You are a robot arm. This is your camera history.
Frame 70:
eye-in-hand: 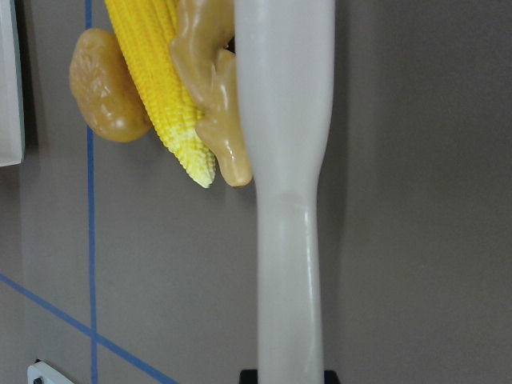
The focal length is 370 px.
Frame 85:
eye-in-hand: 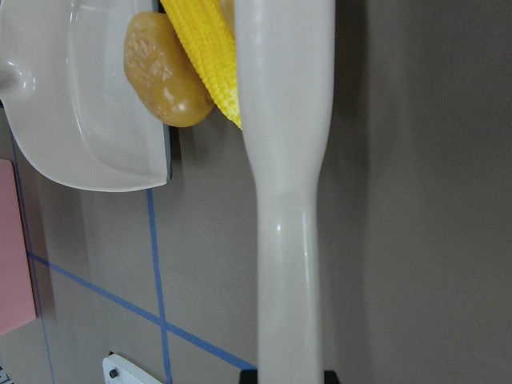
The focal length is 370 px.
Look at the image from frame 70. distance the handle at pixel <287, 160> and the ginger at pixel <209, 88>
4.0 in
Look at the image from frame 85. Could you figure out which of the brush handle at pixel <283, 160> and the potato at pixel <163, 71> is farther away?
the potato
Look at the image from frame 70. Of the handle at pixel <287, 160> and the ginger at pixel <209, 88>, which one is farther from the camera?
the ginger
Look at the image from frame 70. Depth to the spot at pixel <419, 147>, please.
7.5 in
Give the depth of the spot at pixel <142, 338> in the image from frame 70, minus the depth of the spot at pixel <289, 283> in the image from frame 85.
8.4 in
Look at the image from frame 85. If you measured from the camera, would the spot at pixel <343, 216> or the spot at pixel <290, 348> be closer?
the spot at pixel <290, 348>
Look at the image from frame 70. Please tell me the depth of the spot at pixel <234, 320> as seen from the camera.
10.9 in
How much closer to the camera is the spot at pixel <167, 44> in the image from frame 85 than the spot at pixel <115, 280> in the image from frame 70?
4.4 in
